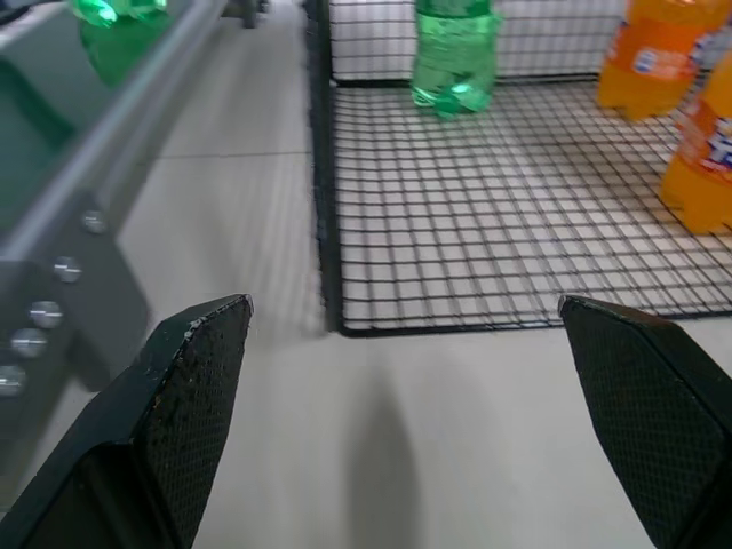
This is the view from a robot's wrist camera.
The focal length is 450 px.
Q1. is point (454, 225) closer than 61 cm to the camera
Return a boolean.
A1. True

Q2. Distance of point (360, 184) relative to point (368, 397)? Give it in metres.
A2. ~0.144 m.

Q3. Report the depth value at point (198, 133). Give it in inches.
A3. ~12.6 in.

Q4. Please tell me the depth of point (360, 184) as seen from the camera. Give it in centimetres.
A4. ~27.2 cm.

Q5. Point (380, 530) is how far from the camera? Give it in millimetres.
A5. ~137 mm.

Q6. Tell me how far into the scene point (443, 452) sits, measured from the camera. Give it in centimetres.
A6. ~15.3 cm.

